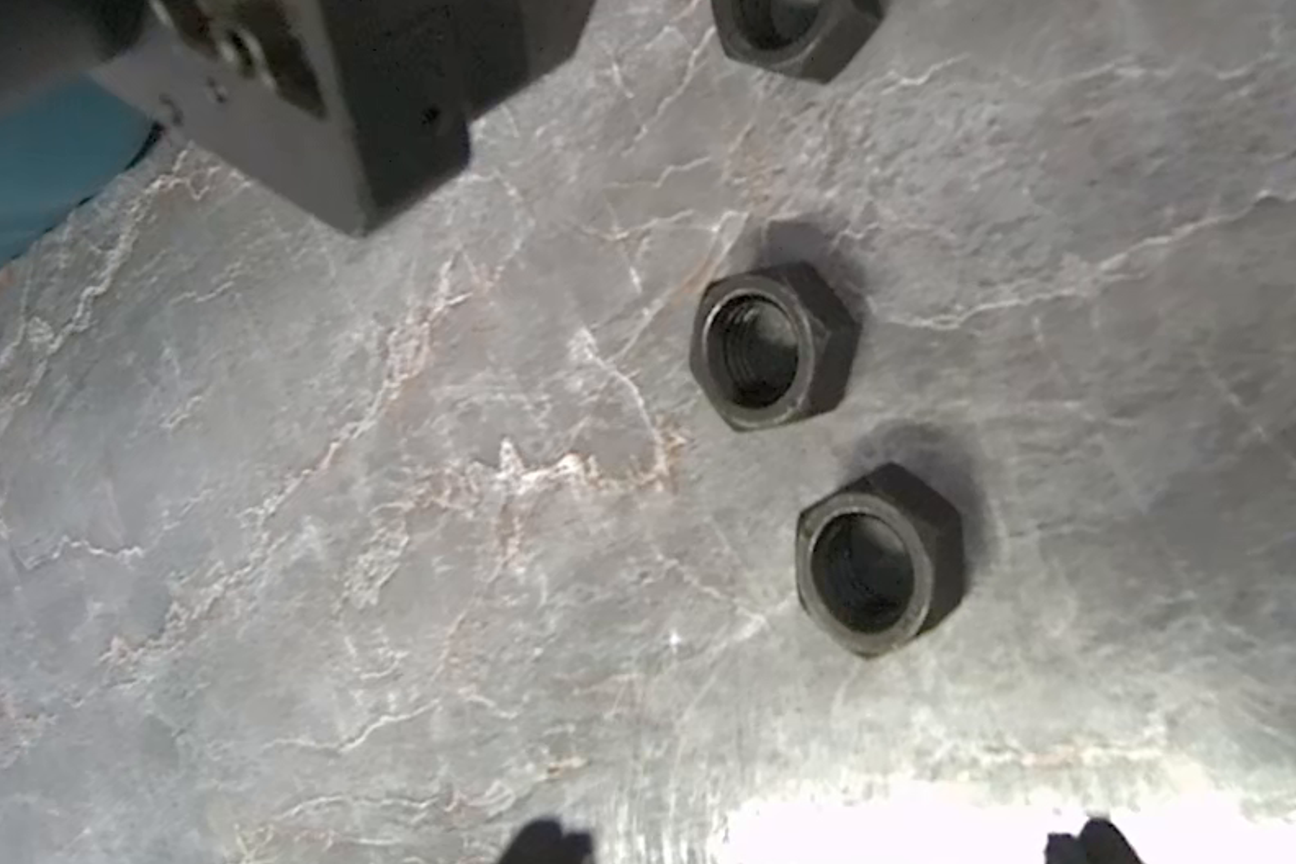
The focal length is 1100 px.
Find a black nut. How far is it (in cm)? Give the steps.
Location: (879, 534)
Opposite edges: (806, 604), (959, 516)
Size in pixels = sqrt((959 - 806)^2 + (604 - 516)^2) = 177 px
Physical size: about 2.3 cm
Depth = focal length * physical size / size in pixels = 1100 * 2.3 / 177 = 14.3 cm
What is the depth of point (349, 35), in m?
0.09
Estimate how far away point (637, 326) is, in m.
0.17
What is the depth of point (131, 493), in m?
0.24
